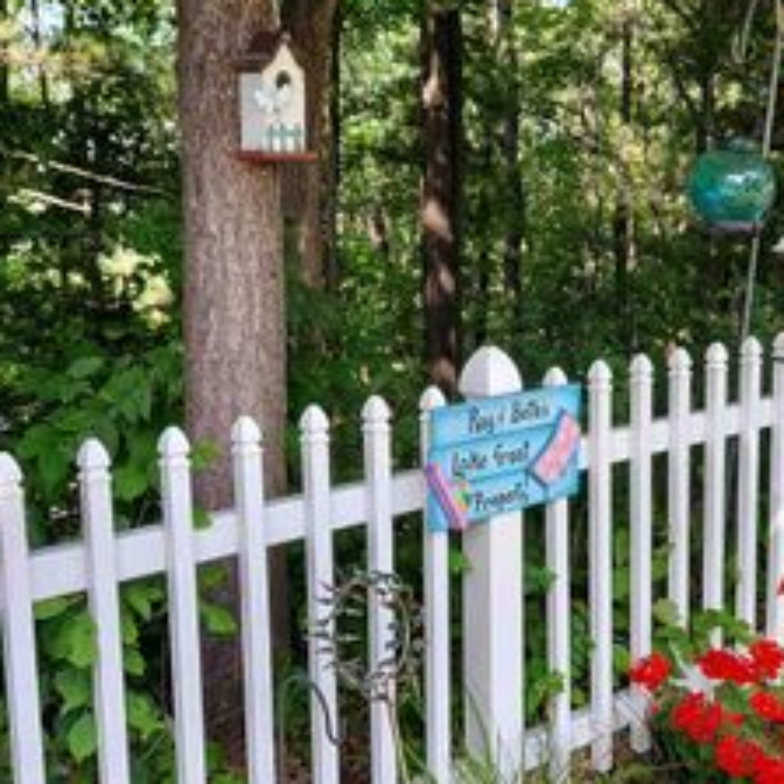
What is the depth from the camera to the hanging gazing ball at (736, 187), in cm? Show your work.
Edge pixels: (732, 142), (732, 233)
Actual span across the line of sight ≈ 27.6 cm
Apparent span = 233 − 142 = 91 px
Focal length ≈ 1240 px
Distance from the camera = focal length × actual span / apparent span = 1240 × 27.6 / 91 = 376.1 cm
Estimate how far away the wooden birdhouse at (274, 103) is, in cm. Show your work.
Edge pixels: (271, 30), (276, 161)
Actual span across the line of sight ≈ 27.8 cm
Apparent span = √((276 − 271)² + (161 − 30)²) = 131 px
Distance from the camera = focal length × actual span / apparent span = 1240 × 27.8 / 131 = 263.1 cm
